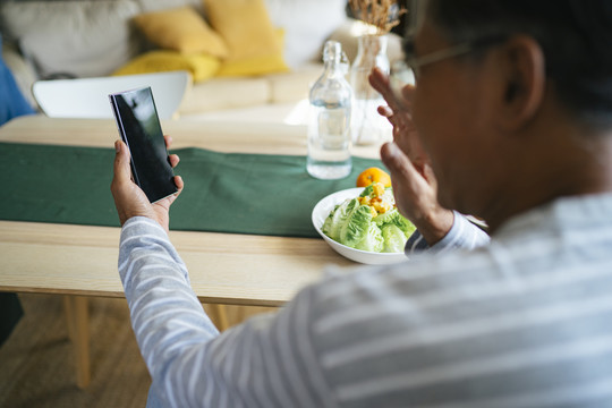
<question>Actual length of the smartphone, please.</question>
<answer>Roughly 0.5 ft</answer>
